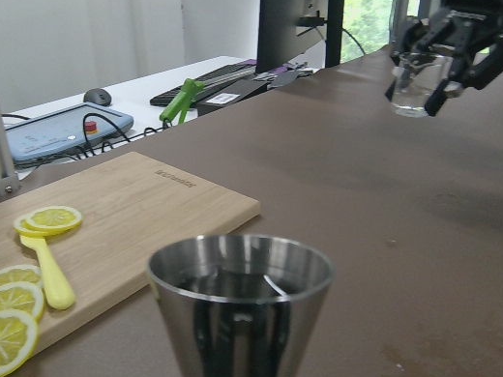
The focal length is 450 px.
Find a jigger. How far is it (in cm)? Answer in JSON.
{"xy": [237, 358], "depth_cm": 14.4}
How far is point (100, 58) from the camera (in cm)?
278.9
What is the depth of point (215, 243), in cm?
20.8
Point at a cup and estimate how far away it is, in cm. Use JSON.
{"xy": [422, 71], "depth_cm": 49.1}
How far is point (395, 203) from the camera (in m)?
0.522
